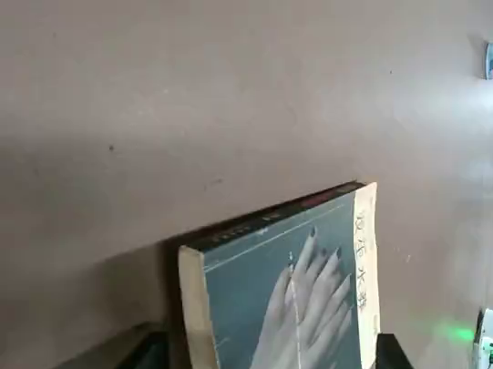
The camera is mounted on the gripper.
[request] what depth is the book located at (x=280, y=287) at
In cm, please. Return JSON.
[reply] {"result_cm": 18.4}
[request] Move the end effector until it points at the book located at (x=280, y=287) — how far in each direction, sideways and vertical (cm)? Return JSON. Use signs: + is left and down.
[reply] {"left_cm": -0.1, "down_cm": -1.4}
